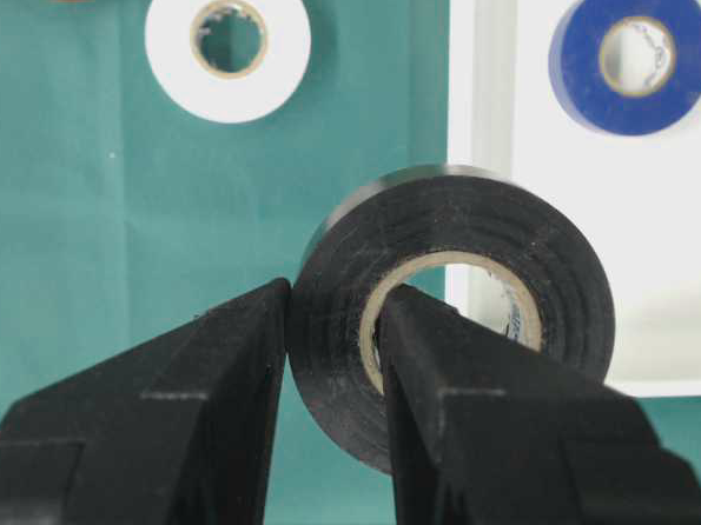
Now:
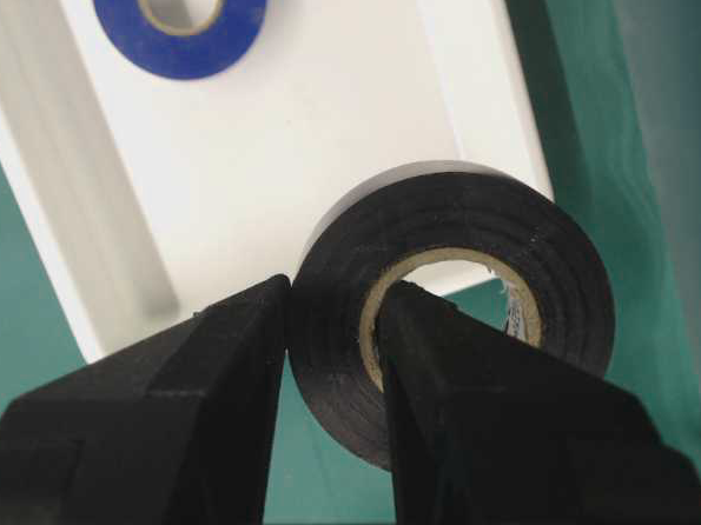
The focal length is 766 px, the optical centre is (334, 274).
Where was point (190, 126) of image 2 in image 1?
[580, 171]
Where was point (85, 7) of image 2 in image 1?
[535, 43]
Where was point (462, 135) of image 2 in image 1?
out of view
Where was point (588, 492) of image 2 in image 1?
on the gripper
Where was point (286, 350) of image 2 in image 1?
on the gripper
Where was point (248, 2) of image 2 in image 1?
[690, 83]
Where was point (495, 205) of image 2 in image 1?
moved
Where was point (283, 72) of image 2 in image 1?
[677, 148]
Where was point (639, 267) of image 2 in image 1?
out of view
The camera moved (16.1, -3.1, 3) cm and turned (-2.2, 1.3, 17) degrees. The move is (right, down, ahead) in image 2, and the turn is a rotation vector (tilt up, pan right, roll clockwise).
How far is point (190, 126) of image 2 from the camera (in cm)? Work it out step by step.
Same point in image 1: (580, 171)
Lens distortion: small
Corrected for the turn = (580, 171) rotated by (2.2, -1.3, -17) degrees = (518, 77)
Shift in x = 518 − 190 = 328 px
Pixels from centre = 518 − 334 = 184 px
Depth = (focal length × move right − pixels from centre × move ahead) ÷ shift = (766 × 16.1 − 184 × 3) ÷ 328 = (12332.6 − 552) ÷ 328 = 11780.6 ÷ 328 = 35.9 cm
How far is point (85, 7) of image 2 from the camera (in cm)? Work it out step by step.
Same point in image 1: (535, 43)
Lens distortion: small
Corrected for the turn = (535, 43) rotated by (2.2, -1.3, -17) degrees = (438, -35)
Shift in x = 438 − 85 = 353 px
Pixels from centre = 438 − 334 = 104 px
Depth = (focal length × move right − pixels from centre × move ahead) ÷ shift = (766 × 16.1 − 104 × 3) ÷ 353 = (12332.6 − 312) ÷ 353 = 12020.6 ÷ 353 = 34.1 cm
